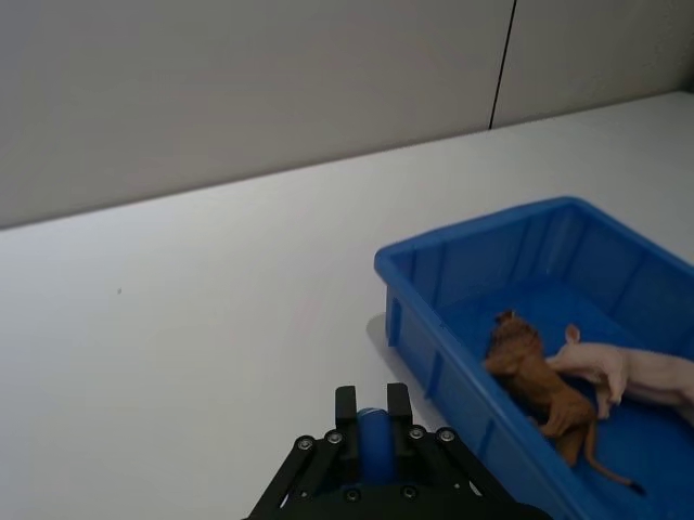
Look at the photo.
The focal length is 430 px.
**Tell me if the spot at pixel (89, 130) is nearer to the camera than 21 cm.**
no

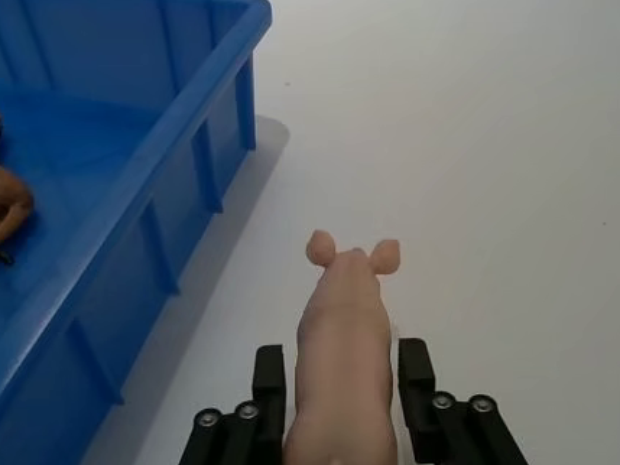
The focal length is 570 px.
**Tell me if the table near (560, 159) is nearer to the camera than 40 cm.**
yes

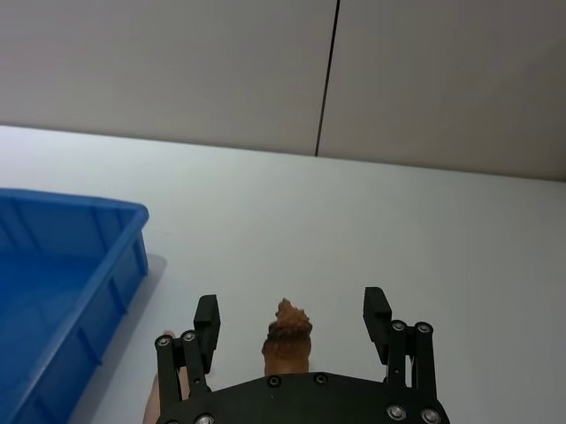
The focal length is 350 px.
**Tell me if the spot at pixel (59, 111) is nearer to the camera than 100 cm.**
yes

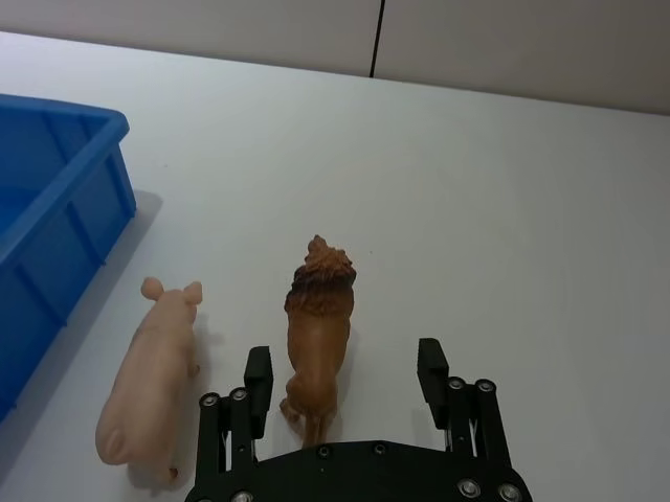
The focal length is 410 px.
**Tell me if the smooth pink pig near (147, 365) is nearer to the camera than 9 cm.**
no

